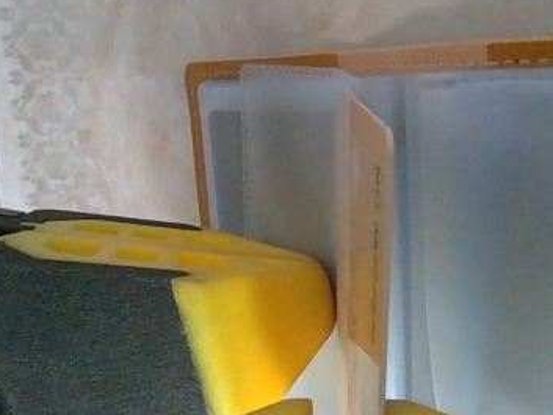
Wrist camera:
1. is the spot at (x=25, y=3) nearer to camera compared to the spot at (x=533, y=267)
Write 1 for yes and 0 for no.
0
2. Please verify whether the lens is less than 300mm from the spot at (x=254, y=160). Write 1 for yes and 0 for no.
1
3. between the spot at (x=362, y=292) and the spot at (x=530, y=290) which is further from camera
Comparing how far the spot at (x=362, y=292) and the spot at (x=530, y=290) are from the camera, the farther is the spot at (x=362, y=292).
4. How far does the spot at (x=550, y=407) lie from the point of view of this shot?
From the lens, the spot at (x=550, y=407) is about 91mm away.
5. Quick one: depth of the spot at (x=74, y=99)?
Seen from the camera, the spot at (x=74, y=99) lies at a depth of 313mm.
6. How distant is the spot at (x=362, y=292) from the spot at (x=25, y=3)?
The distance of the spot at (x=25, y=3) from the spot at (x=362, y=292) is about 322mm.
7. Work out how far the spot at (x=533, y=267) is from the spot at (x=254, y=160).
The distance separating the spot at (x=533, y=267) and the spot at (x=254, y=160) is roughly 84mm.
